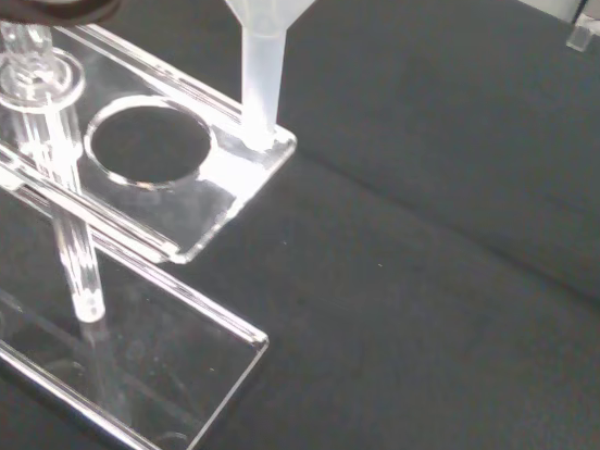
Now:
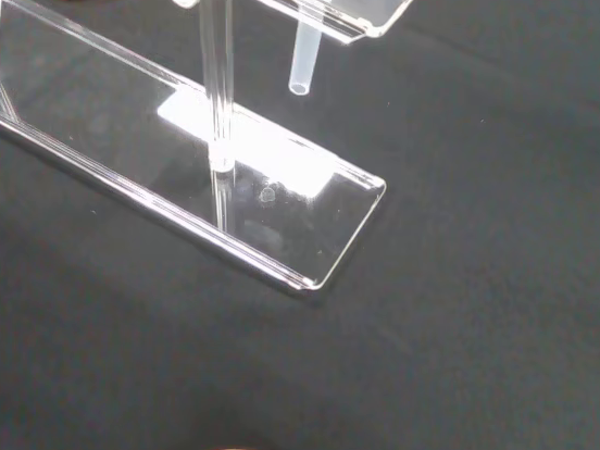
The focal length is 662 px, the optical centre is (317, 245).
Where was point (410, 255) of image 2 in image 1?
[285, 423]
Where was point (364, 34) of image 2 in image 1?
[168, 258]
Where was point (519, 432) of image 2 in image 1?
out of view
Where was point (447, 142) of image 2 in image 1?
[340, 290]
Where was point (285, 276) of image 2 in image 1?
[143, 448]
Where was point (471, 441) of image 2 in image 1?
out of view
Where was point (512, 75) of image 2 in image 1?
[415, 217]
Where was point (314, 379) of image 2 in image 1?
out of view
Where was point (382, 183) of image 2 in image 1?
[263, 337]
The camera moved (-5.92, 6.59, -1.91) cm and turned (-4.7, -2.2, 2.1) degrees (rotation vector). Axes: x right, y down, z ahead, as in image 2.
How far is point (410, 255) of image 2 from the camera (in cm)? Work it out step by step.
Match in image 1: (285, 423)
Lens distortion: small
Corrected for the turn = (285, 423) rotated by (4.7, 2.2, -2.1) degrees = (316, 366)
Disparity in y = 366 - 255 = 111 px
Pixels from centre = 366 - 245 = 121 px
Depth = (focal length * move down - pixels from centre * move ahead) / disparity = (662 * 6.59 - 121 * (-1.91)) / 111 = (4362.58 - (-231.11)) / 111 = 4593.69 / 111 = 41.4 cm
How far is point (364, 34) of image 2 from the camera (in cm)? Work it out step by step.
Match in image 1: (168, 258)
Lens distortion: small
Corrected for the turn = (168, 258) rotated by (4.7, 2.2, -2.1) degrees = (194, 209)
Disparity in y = 209 - 34 = 175 px
Pixels from centre = 209 - 245 = -36 px
Depth = (focal length * move down - pixels from centre * move ahead) / disparity = (662 * 6.59 - (-36) * (-1.91)) / 175 = (4362.58 - 68.76) / 175 = 4293.82 / 175 = 24.5 cm
